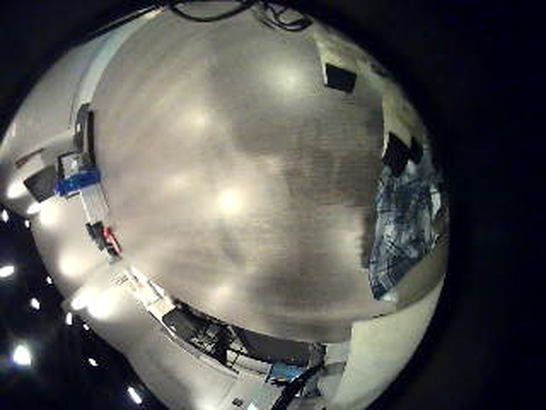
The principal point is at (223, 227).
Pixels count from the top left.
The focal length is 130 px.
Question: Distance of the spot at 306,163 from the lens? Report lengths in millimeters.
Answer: Approx. 97 mm

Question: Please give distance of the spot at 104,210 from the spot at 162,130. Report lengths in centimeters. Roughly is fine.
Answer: Approx. 57 cm

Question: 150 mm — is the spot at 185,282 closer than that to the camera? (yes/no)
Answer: No

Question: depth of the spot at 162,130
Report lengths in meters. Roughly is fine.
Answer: Approx. 0.16 m

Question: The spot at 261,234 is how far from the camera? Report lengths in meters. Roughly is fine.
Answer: Approx. 0.15 m

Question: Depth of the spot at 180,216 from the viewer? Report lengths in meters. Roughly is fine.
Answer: Approx. 0.22 m

